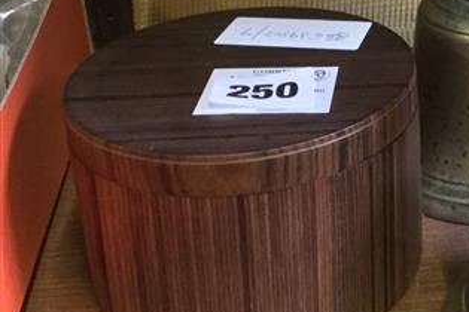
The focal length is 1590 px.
distance camera to the wooden box lid - 0.584 meters
the circular wooden box distance from viewpoint - 0.583 meters
the spot at pixel (372, 109) range from camera - 0.610 meters
the spot at pixel (213, 268) depth (from camera) - 0.593 meters
depth reading for the spot at pixel (258, 308) - 0.604 meters
the spot at pixel (46, 291) camera range - 0.660 meters
